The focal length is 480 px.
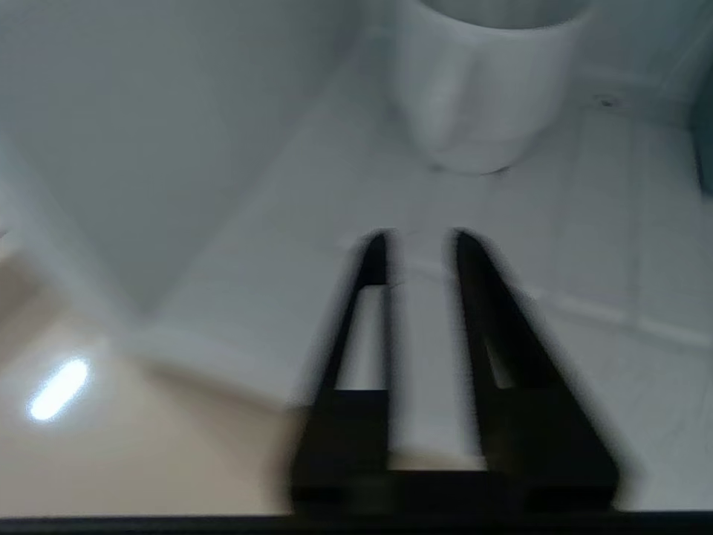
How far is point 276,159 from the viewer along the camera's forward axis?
232 mm

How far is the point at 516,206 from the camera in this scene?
20.7 cm

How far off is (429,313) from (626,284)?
0.078m

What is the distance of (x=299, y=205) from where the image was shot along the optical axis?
218 millimetres

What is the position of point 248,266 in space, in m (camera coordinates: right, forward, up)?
(-0.045, 0.201, 0.000)

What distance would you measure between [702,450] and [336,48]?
24.1 cm

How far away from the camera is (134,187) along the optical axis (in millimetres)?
158

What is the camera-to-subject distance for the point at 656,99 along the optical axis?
0.238m

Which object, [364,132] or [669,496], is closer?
[669,496]

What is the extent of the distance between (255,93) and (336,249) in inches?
2.96

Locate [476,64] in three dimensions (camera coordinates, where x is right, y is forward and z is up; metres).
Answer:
(0.042, 0.165, 0.071)

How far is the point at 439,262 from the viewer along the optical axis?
0.635ft

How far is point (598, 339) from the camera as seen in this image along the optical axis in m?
0.169

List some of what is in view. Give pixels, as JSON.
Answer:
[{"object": "cup", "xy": [480, 82]}]

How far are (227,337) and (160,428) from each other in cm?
6.8

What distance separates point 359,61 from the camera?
27.2 cm

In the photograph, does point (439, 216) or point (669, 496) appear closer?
point (669, 496)
